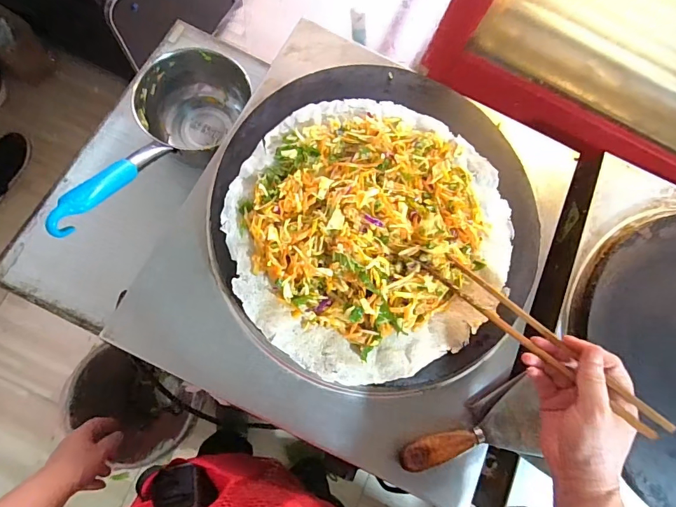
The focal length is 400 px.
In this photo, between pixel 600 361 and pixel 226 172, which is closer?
pixel 600 361

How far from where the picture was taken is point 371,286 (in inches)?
16.72

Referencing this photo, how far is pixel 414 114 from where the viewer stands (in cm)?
50.8

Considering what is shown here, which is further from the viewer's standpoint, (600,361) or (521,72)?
(521,72)

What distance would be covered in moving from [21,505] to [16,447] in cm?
99.9

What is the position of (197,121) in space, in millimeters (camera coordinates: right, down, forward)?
(-227, -214, 628)

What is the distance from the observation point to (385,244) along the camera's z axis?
0.449m

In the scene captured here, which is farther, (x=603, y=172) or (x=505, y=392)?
(x=603, y=172)

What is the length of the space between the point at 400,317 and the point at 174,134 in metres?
0.453

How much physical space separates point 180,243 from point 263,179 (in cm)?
12.3

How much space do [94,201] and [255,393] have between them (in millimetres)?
268

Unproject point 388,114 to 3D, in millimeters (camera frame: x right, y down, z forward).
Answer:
(64, -177, 500)

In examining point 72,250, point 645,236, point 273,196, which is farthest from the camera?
point 72,250

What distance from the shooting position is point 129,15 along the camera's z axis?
0.965 meters

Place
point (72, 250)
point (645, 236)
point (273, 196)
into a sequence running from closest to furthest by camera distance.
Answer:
point (273, 196) < point (645, 236) < point (72, 250)

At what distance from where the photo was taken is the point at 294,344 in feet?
1.410

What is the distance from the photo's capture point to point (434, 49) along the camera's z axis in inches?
22.74

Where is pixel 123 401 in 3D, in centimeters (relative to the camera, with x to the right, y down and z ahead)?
(-51.7, 35.3, 96.7)

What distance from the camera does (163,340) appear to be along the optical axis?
1.459 ft

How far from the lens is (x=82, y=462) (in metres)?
0.462

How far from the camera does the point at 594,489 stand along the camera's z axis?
0.343m

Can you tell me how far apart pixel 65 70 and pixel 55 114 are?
159mm

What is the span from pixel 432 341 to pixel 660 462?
0.904ft
